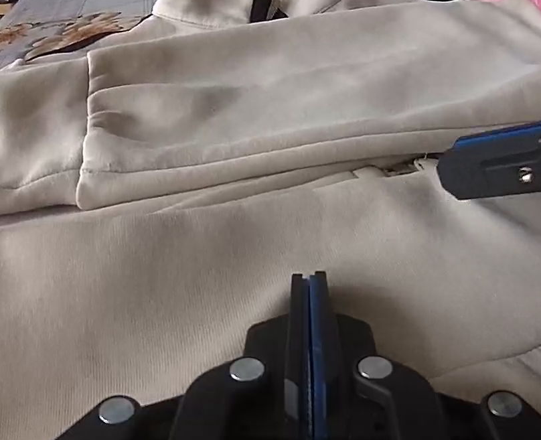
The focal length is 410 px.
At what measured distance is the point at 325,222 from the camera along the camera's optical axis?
143mm

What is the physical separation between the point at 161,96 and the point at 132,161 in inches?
2.70

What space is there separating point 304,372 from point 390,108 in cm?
14.9

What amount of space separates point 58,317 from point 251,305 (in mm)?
62

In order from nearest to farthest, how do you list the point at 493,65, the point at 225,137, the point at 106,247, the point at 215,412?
the point at 215,412 < the point at 106,247 < the point at 225,137 < the point at 493,65

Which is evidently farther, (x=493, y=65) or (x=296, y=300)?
(x=493, y=65)

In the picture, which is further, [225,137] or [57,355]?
[225,137]

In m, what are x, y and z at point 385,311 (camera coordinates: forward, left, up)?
(0.120, -0.034, -0.028)

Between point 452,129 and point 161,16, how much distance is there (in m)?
0.248

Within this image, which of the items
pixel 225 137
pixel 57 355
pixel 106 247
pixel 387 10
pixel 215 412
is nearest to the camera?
pixel 215 412

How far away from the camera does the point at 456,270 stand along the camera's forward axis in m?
0.127

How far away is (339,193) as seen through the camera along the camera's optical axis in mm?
148

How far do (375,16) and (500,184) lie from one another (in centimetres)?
21.0

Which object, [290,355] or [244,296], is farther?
[244,296]

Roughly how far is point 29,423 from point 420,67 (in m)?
0.261

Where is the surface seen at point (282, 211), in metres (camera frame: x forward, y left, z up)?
(0.144, -0.004, 0.003)

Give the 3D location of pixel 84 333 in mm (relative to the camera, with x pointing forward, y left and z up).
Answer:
(113, 57, -35)

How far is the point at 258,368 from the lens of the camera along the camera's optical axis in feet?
0.273

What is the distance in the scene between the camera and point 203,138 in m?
0.185

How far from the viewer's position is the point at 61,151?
0.162 meters

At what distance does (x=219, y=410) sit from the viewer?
0.071 metres

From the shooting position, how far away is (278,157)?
156 millimetres

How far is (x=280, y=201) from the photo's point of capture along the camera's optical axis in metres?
0.144
